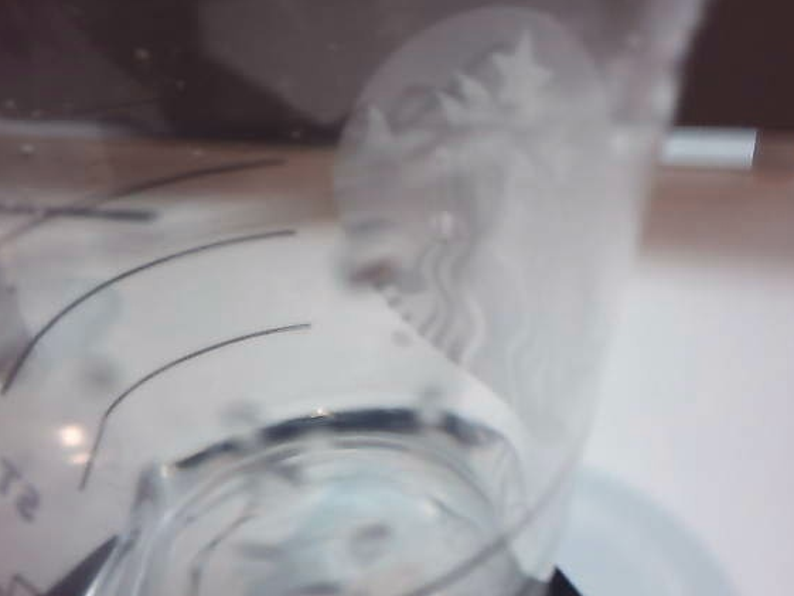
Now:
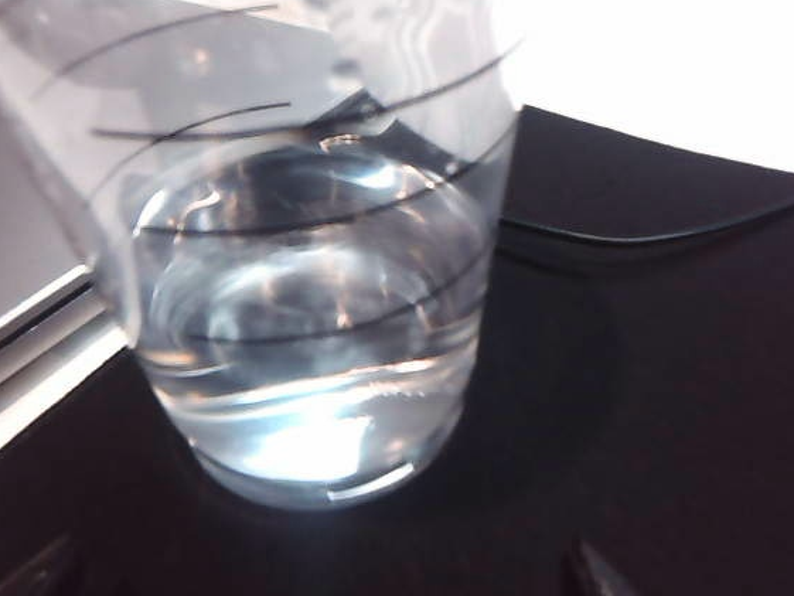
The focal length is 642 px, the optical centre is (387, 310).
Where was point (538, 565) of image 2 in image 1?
out of view
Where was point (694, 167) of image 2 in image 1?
out of view
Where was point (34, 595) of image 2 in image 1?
on the gripper
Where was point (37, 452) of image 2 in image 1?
out of view
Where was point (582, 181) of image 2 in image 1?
out of view
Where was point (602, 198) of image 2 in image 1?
out of view
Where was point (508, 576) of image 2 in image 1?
out of view
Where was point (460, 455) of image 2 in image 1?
out of view
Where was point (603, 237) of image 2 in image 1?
out of view
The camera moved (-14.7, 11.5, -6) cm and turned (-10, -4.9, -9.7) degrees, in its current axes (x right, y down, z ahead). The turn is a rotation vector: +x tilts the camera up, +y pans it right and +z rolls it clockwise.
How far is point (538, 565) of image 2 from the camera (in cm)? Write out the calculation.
Match in image 1: out of view, so can't triangulate
Estimated depth ≈ 11.7 cm
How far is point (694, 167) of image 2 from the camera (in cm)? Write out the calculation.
Match in image 1: out of view, so can't triangulate
Estimated depth ≈ 21.2 cm
